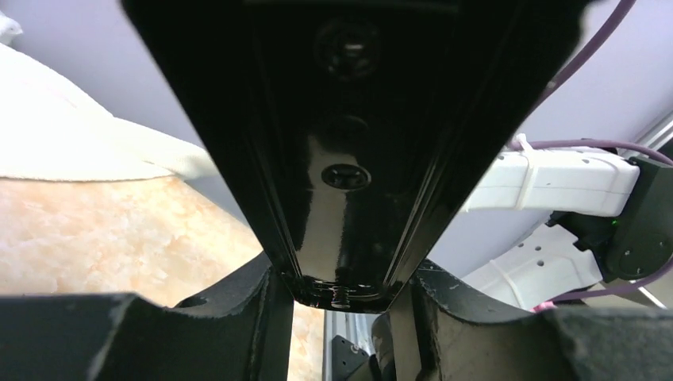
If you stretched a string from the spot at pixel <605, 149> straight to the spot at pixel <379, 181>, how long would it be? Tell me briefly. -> Roughly 39.1 centimetres.
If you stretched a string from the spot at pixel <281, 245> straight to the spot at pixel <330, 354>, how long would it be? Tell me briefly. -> Roughly 46.4 centimetres.
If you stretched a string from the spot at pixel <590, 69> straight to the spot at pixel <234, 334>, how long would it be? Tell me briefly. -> Roughly 74.6 centimetres.
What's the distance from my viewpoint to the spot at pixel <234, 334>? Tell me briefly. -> 5.4 centimetres from the camera.
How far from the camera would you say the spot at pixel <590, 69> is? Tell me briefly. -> Its depth is about 59.6 centimetres.
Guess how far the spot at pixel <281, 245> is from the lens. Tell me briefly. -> 8.2 centimetres from the camera.
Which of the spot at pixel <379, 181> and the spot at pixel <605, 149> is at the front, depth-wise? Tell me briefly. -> The spot at pixel <379, 181>, I think.
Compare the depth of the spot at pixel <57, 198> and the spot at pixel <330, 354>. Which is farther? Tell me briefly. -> The farther one is the spot at pixel <330, 354>.
